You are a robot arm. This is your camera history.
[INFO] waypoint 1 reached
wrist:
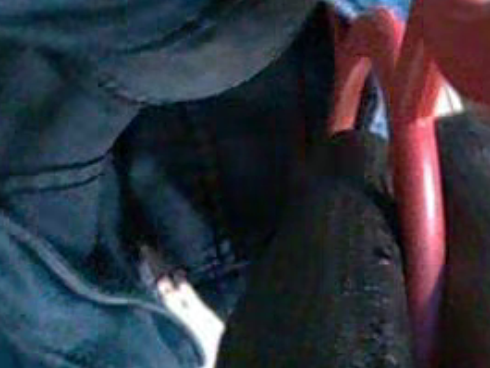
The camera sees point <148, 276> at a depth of 25 cm.
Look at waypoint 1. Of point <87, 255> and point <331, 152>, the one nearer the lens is point <331, 152>.
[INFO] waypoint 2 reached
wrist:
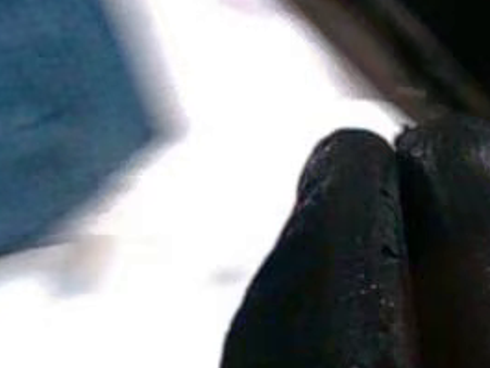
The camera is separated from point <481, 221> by 7 cm.
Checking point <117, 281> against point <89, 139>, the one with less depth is point <89, 139>.
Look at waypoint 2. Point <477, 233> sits 7 cm from the camera.
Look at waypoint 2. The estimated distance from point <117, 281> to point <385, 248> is 20 cm.
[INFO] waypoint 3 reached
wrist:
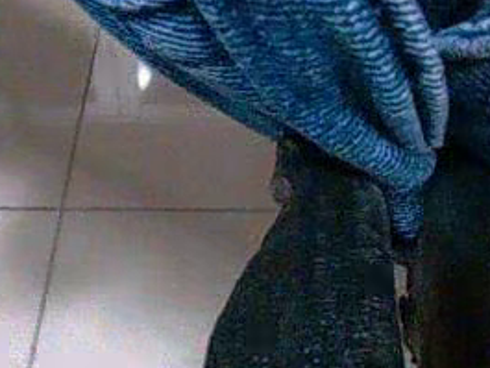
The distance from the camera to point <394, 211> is 8 cm.
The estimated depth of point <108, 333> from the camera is 86 cm.
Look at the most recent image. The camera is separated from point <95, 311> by 87 cm.
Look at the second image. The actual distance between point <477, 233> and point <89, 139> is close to 16 cm.
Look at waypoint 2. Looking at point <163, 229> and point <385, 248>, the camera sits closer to point <385, 248>.
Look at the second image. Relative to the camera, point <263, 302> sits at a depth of 7 cm.
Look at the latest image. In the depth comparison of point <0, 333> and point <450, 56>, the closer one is point <450, 56>.
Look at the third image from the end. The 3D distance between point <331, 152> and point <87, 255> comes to 16 cm.
